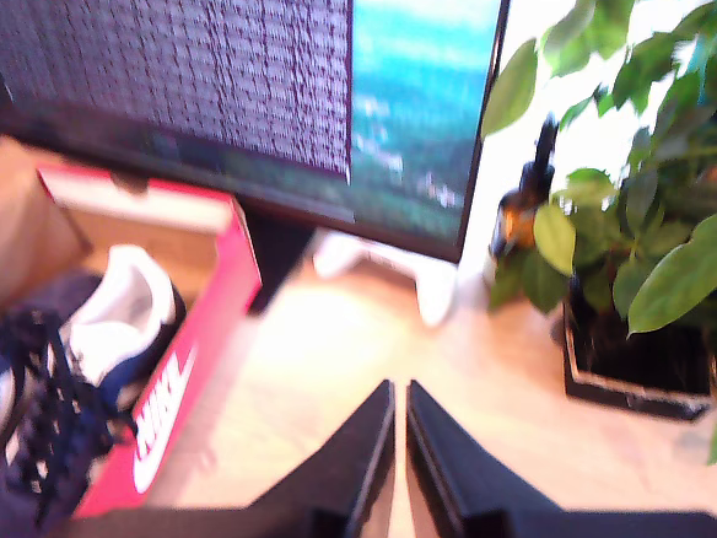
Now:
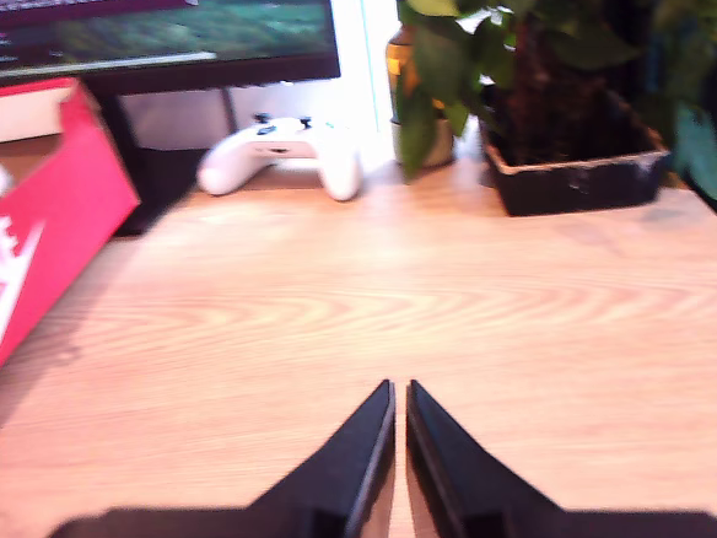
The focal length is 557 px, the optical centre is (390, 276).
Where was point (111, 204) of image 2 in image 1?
[242, 293]
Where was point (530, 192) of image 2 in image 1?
[591, 393]
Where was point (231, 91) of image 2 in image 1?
hidden
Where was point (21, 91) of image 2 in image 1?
[186, 195]
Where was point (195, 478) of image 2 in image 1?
out of view
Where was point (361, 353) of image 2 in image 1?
hidden
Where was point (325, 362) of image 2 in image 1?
[393, 533]
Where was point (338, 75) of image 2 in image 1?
[455, 263]
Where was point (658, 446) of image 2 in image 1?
out of view
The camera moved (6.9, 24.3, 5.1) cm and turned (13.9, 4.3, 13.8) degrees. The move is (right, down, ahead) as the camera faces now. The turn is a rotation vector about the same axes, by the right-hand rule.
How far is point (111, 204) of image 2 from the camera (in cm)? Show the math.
Match in image 1: (242, 293)
Lens distortion: small
Corrected for the turn = (242, 293) rotated by (-13.9, -4.3, -13.8) degrees = (214, 476)
Shift in y = 476 - 204 = 272 px
Pixels from centre = 476 - 276 = 200 px
Depth = (focal length * move down - pixels from centre * move ahead) / shift = (557 * 24.3 - 200 * 5.1) / 272 = (13535.1 - 1020) / 272 = 12515.1 / 272 = 46.0 cm
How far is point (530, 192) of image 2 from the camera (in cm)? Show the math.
Match in image 1: (591, 393)
Lens distortion: small
Corrected for the turn = (591, 393) rotated by (-13.9, -4.3, -13.8) degrees = (597, 487)
Shift in y = 487 - 192 = 295 px
Pixels from centre = 487 - 276 = 211 px
Depth = (focal length * move down - pixels from centre * move ahead) / shift = (557 * 24.3 - 211 * 5.1) / 295 = (13535.1 - 1076.1) / 295 = 12459 / 295 = 42.2 cm
